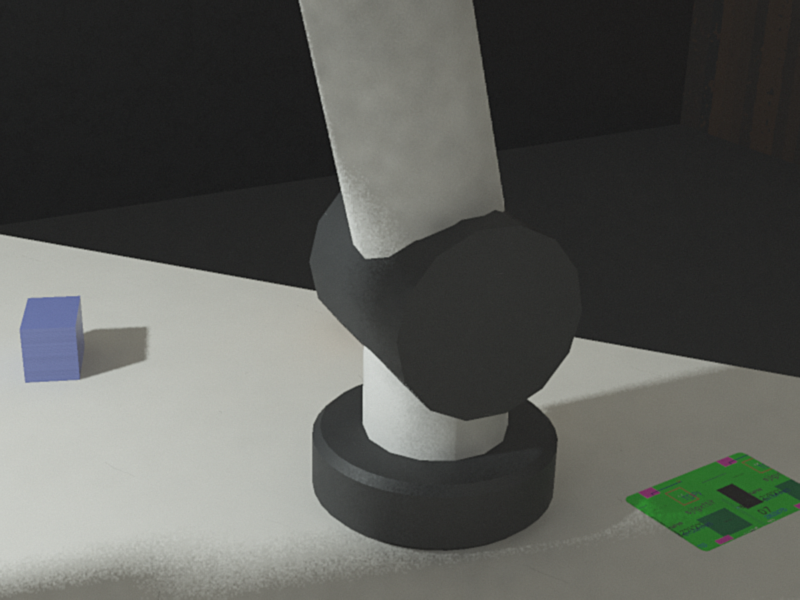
[request] How much farther into the scene does the card at <720, 500> lie than the spot at pixel <474, 206>? Measure in millimeters.
[reply] 83 mm
[request] Which lies at a shorter distance from the camera: the spot at pixel <651, 178> or the block at <52, 339>?
[reply] The block at <52, 339>
[request] What is the depth value of the spot at pixel <145, 79>? Measure in millimeters.
[reply] 3243 mm
[request] Which one is farther, camera-wise: the spot at pixel <512, 397> or the spot at pixel <788, 19>?
[reply] The spot at pixel <788, 19>
[request] In terms of depth, which comes first from the camera: the spot at pixel <451, 98> or the spot at pixel <254, 234>?
[reply] The spot at pixel <451, 98>
[request] The block at <52, 339> from the spot at pixel <145, 79>, distance? Measure in millimeters.
[reply] 2646 mm
